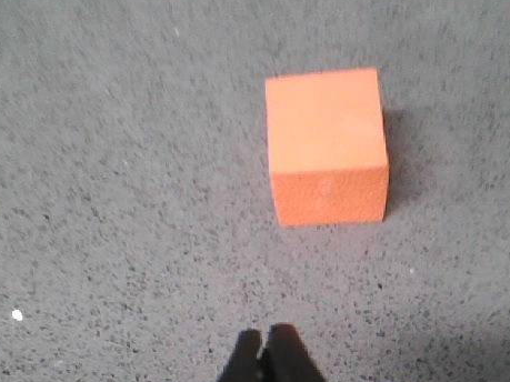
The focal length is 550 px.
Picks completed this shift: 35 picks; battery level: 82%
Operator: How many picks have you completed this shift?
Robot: 35 picks
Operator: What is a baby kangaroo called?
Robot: A joey
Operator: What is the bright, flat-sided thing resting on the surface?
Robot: An orange block
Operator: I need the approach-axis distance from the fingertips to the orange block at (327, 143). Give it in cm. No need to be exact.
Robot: Close to 17 centimeters.
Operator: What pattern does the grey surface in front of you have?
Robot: Dark speckles
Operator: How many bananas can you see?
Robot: There are no bananas in view.
